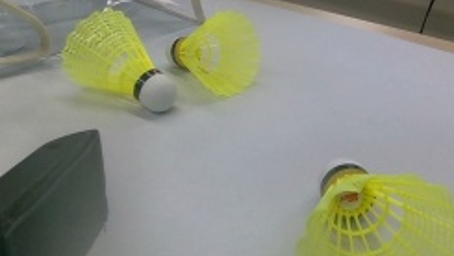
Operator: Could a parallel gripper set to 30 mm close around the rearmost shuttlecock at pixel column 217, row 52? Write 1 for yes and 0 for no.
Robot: 0
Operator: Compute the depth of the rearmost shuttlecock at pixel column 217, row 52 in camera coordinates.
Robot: 326 mm.
